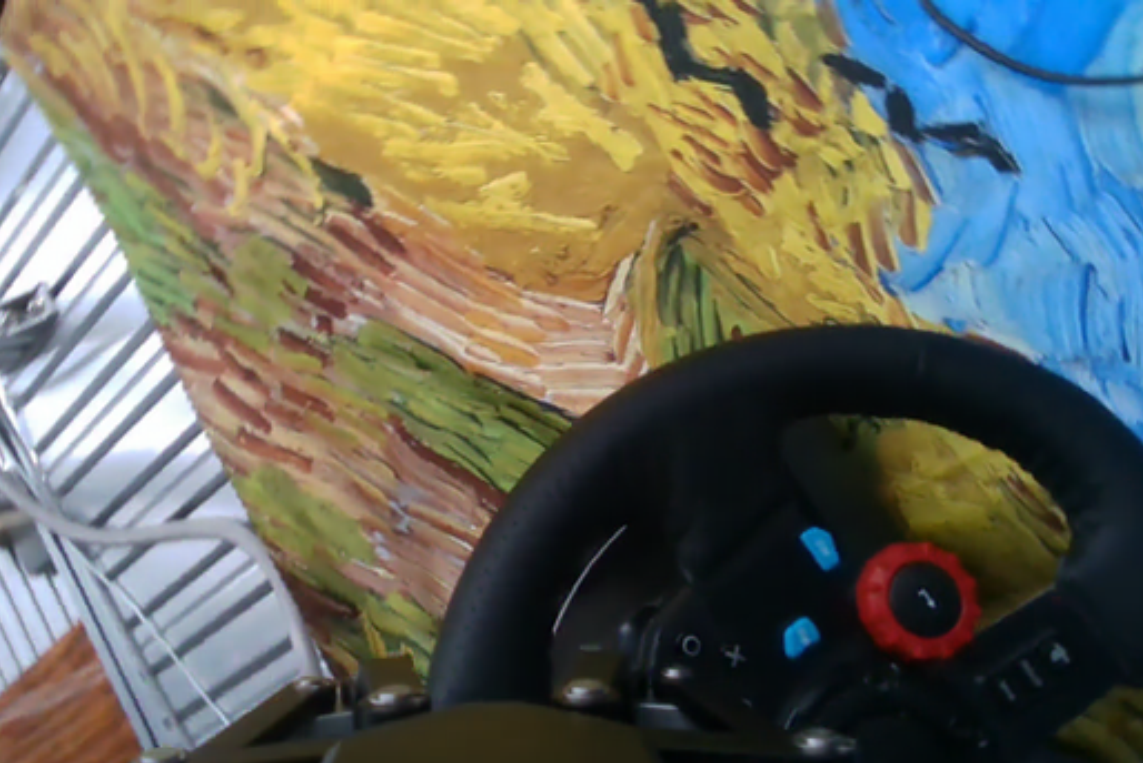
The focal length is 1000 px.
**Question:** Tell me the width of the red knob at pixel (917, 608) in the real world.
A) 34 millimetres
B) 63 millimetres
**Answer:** A) 34 millimetres

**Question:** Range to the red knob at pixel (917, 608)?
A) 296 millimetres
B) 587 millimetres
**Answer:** A) 296 millimetres

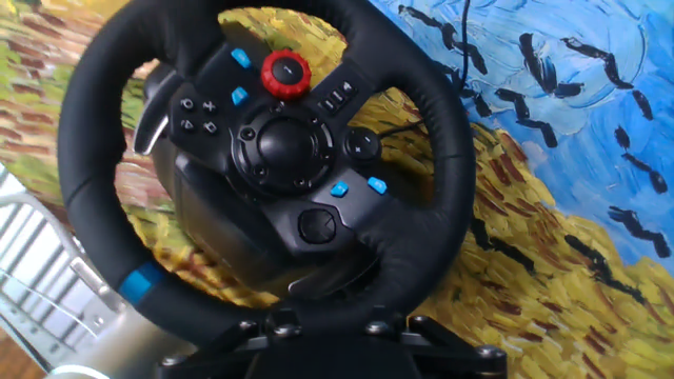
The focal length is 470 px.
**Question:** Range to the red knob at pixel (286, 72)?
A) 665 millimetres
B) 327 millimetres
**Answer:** B) 327 millimetres

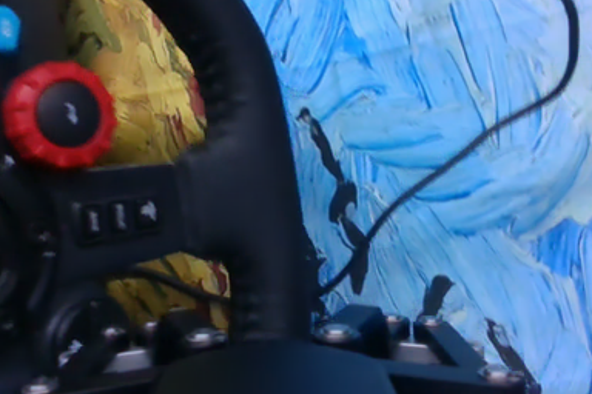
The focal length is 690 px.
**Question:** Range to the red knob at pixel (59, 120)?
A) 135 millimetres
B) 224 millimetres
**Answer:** B) 224 millimetres

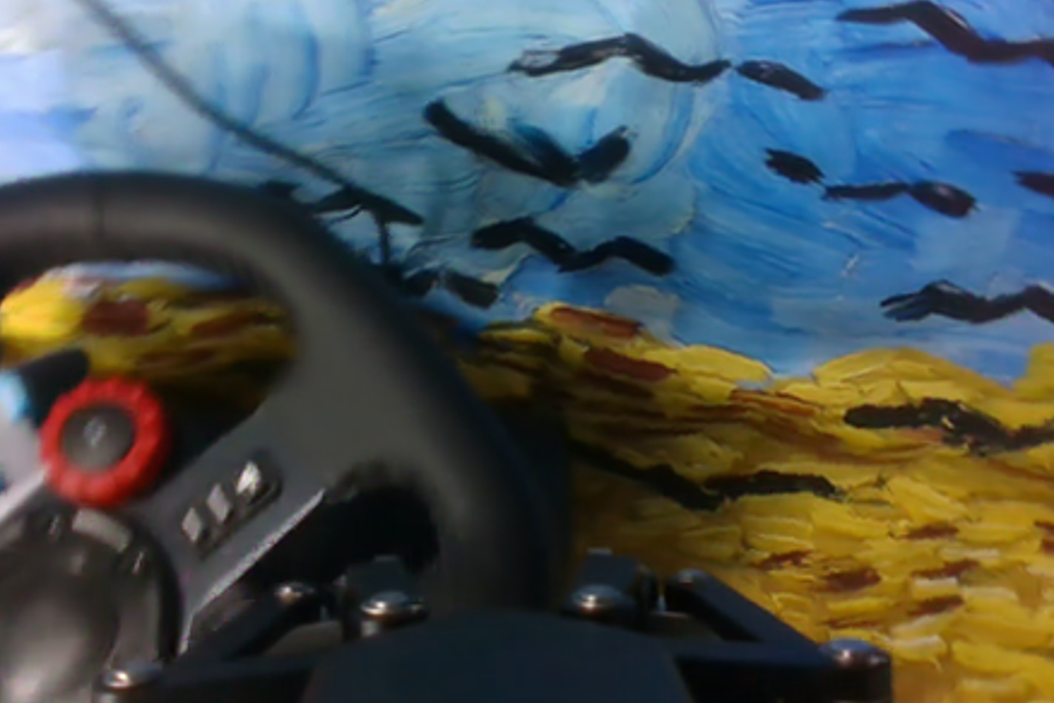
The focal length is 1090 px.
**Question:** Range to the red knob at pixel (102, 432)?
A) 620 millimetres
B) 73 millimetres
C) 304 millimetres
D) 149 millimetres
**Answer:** C) 304 millimetres

